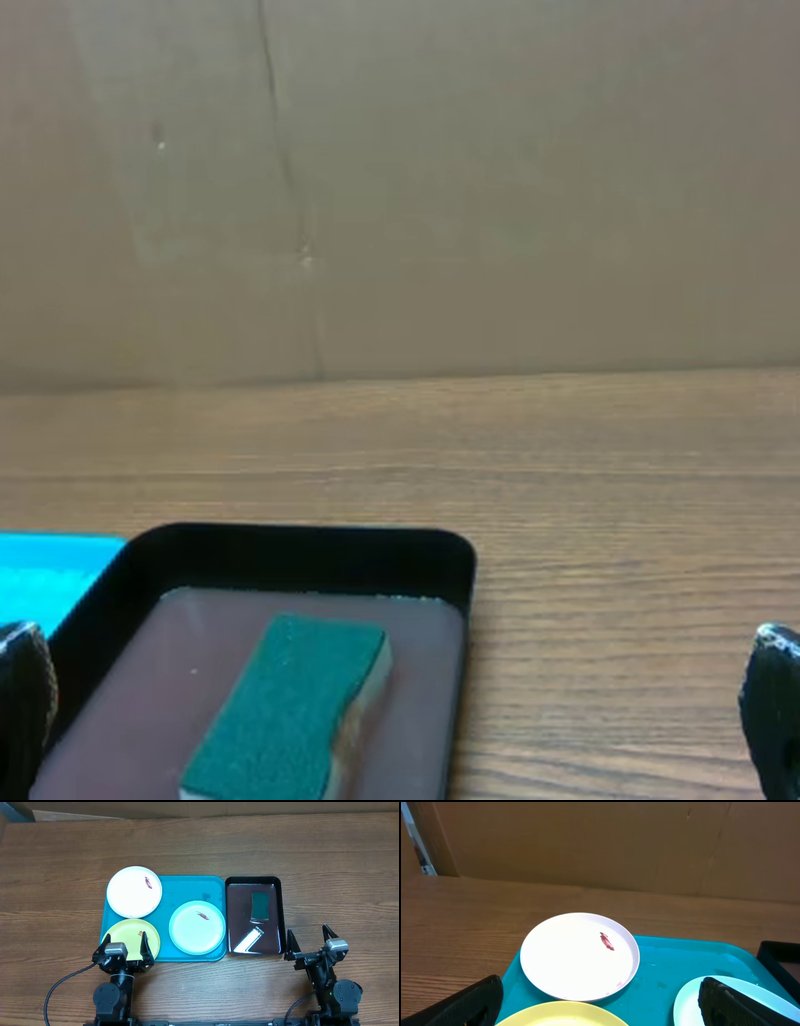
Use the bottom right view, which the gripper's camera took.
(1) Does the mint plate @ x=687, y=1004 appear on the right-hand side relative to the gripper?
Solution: Yes
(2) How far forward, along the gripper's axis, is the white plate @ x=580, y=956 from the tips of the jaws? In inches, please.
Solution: 8.0 in
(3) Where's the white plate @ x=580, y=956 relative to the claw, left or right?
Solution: Left
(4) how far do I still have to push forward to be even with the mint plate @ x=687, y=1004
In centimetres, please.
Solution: 12.1 cm
